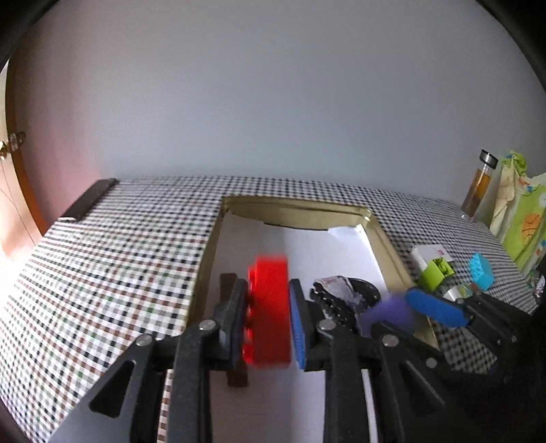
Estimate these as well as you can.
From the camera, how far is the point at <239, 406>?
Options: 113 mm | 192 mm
113 mm
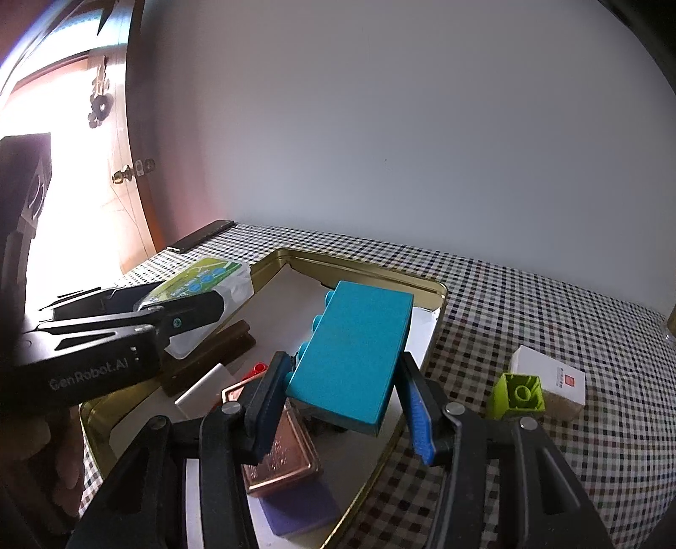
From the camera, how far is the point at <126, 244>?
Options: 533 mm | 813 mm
813 mm
